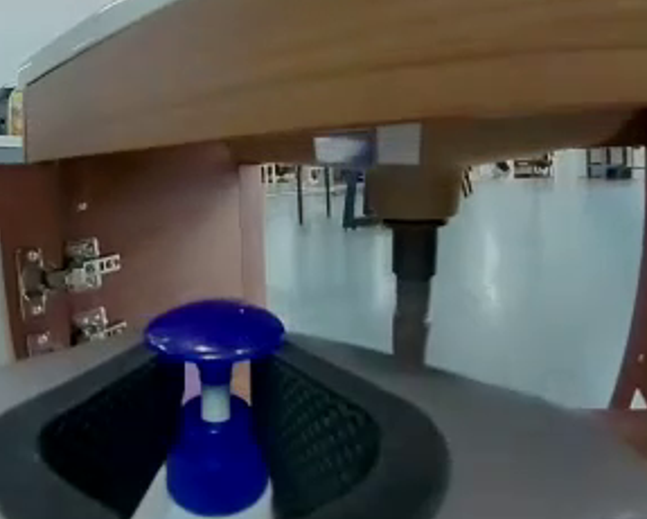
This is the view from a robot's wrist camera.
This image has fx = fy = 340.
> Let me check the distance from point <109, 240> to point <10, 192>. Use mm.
118 mm
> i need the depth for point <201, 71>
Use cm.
12.6 cm
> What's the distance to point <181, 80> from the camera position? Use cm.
13.1 cm
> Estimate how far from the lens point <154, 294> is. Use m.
0.370 m
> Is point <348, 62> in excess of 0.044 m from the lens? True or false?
True
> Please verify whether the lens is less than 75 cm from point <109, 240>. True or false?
True
